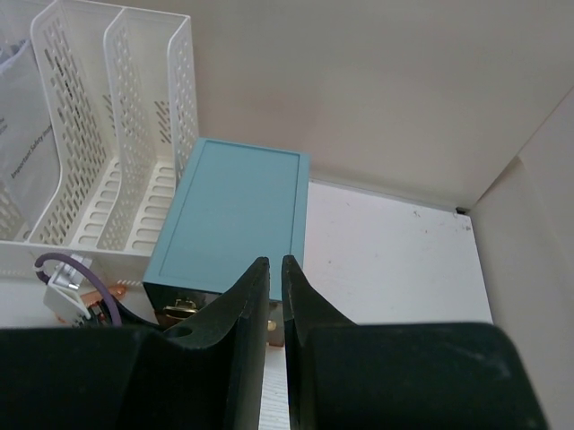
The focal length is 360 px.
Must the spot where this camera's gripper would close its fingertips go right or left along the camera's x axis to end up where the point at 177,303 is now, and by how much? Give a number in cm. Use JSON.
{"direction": "left", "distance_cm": 11.3}

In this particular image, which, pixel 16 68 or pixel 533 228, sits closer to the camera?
pixel 16 68

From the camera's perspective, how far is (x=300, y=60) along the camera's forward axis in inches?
20.45

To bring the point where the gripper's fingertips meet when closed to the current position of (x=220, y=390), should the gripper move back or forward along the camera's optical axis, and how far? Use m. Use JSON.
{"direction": "back", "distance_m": 0.096}

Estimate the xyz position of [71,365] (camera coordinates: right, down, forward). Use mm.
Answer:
(-20, 13, 32)

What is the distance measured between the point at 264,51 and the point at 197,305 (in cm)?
36.9

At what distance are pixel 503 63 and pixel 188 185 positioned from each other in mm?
452

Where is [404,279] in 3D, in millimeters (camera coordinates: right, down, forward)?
(186, 99, 572)

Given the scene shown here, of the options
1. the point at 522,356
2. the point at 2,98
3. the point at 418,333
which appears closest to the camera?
the point at 418,333

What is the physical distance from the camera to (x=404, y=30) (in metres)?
0.466

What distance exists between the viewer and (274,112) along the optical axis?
0.597 m

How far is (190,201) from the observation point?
424 mm

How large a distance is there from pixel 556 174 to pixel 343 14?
0.367 metres

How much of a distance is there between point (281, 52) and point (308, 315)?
0.505 meters

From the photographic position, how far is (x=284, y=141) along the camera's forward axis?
63.9 centimetres

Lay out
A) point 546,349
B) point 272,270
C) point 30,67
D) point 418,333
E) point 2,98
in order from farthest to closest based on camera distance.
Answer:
point 546,349
point 30,67
point 2,98
point 272,270
point 418,333

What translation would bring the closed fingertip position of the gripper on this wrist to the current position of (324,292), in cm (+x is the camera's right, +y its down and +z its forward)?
(5.9, 9.5, 38.9)

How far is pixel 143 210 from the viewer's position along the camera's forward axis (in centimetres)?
57.9

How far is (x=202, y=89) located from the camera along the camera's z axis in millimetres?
582

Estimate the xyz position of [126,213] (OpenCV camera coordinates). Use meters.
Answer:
(-0.245, -0.006, 0.531)

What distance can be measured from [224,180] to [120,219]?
0.179 meters

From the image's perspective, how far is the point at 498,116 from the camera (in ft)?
1.770

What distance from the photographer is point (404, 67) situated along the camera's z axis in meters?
0.504

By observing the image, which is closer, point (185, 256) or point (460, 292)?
point (185, 256)

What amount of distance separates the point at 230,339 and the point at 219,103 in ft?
1.921

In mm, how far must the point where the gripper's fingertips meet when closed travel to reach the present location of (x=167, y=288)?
247
